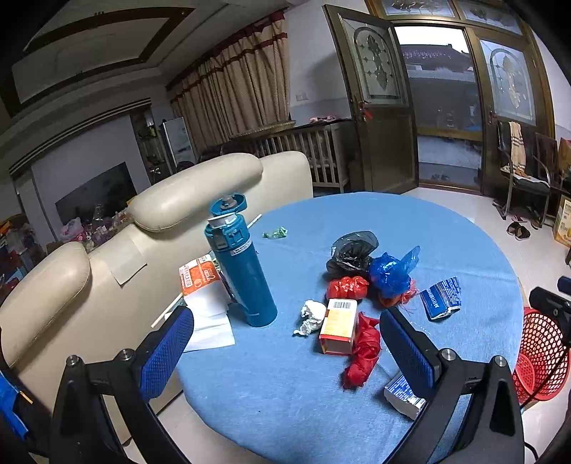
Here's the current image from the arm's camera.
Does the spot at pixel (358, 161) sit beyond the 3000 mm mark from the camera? nope
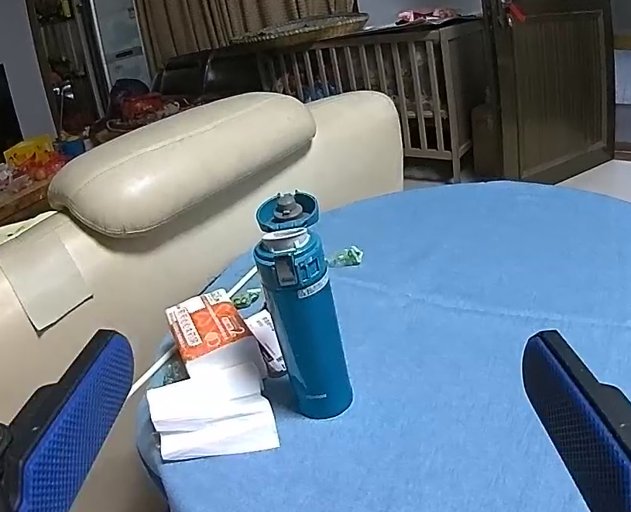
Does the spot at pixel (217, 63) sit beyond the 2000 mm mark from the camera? yep
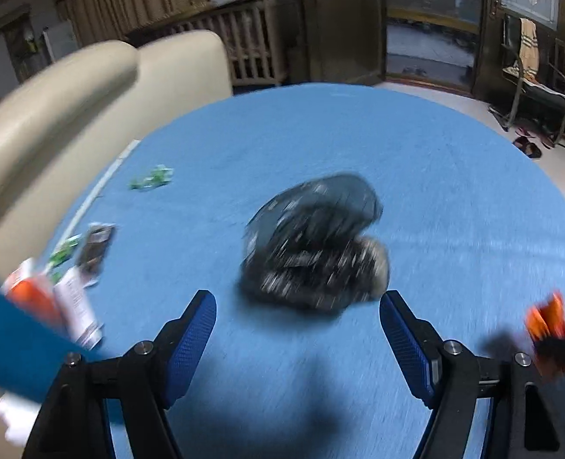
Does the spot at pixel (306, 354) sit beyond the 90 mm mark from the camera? yep
